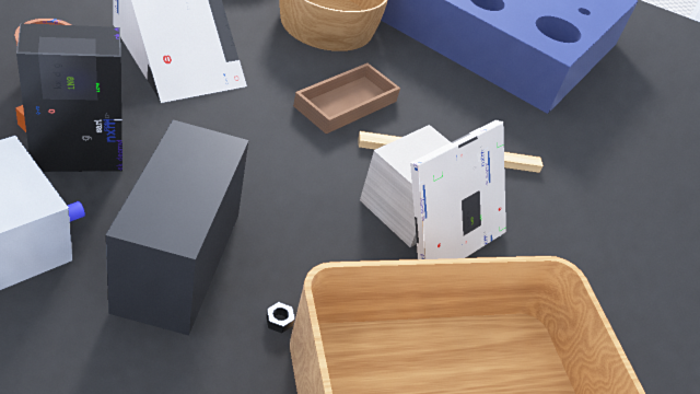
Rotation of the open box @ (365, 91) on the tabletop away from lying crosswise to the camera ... 44 degrees
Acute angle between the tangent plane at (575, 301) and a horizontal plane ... 90 degrees
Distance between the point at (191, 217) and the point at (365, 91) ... 29 cm
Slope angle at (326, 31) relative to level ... 82 degrees
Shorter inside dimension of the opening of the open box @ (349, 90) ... 4 cm
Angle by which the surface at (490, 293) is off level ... 90 degrees
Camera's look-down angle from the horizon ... 43 degrees
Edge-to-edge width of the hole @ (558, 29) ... 5 cm
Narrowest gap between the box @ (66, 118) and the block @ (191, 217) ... 4 cm
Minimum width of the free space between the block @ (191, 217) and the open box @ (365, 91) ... 12 cm
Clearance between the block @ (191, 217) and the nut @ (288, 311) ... 4 cm
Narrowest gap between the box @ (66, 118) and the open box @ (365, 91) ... 15 cm
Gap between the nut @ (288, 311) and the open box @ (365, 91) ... 19 cm
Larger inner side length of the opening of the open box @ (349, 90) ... 8 cm
